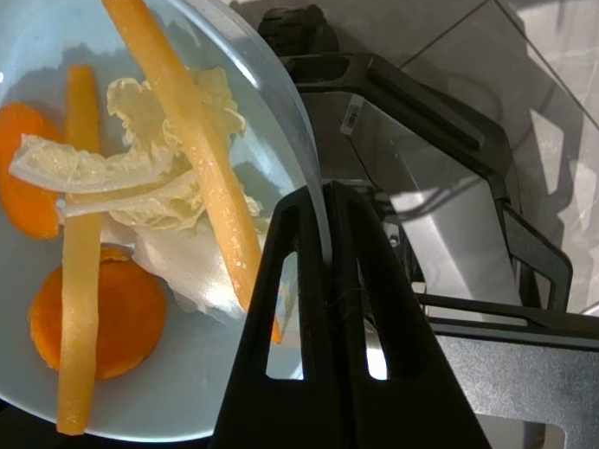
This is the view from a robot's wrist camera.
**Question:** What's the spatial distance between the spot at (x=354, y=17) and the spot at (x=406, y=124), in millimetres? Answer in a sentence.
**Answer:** distance from the spot at (x=354, y=17) to the spot at (x=406, y=124) is roughly 271 millimetres

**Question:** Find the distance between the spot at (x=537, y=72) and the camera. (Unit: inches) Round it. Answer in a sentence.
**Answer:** The spot at (x=537, y=72) is at a depth of 27 inches.

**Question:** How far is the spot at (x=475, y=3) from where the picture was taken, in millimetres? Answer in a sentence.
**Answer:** Seen from the camera, the spot at (x=475, y=3) lies at a depth of 653 millimetres.

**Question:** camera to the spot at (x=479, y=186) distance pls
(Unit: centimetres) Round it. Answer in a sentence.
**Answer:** The spot at (x=479, y=186) appears at a camera distance of 53 centimetres.

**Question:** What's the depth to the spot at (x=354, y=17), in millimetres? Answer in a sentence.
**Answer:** Measured from the camera, the spot at (x=354, y=17) is 705 millimetres away.

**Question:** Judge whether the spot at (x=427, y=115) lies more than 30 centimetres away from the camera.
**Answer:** Yes.

